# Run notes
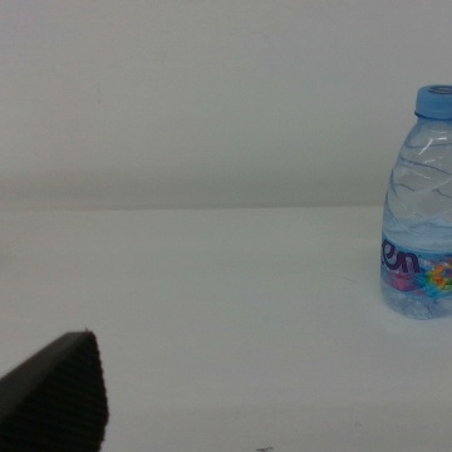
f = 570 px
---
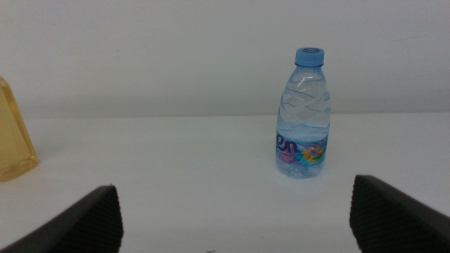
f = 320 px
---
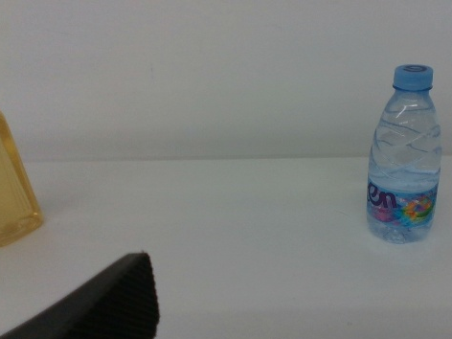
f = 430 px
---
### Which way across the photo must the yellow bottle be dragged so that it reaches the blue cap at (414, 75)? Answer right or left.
right

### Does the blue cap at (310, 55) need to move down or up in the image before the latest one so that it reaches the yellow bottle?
down

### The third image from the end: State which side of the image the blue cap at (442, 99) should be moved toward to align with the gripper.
left

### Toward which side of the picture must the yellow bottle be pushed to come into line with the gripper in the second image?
right

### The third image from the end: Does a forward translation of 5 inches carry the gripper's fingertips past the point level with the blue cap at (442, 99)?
nope

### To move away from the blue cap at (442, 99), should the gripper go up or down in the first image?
down

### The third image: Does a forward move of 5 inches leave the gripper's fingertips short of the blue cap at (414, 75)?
yep

